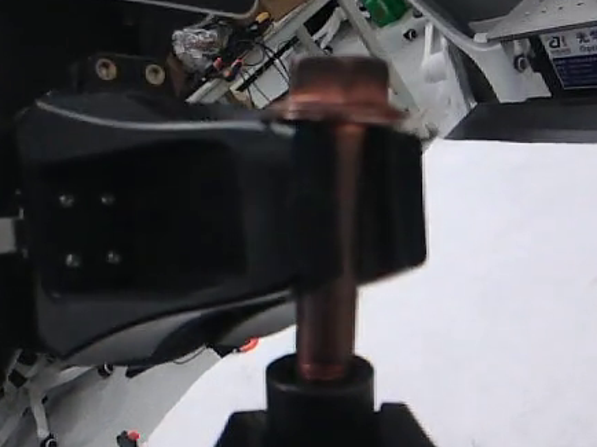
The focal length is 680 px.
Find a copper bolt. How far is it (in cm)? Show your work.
Location: (340, 91)
Endpoints: (336, 57), (356, 318)
Span in pixels = √((356 − 336)² + (318 − 57)²) = 262 px
Physical span ≈ 3.8 cm
Depth = focal length × physical span ÷ span in pixels = 680 × 3.8 ÷ 262 = 9.9 cm
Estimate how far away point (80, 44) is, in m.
0.187
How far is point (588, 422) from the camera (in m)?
0.383
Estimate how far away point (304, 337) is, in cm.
10.2
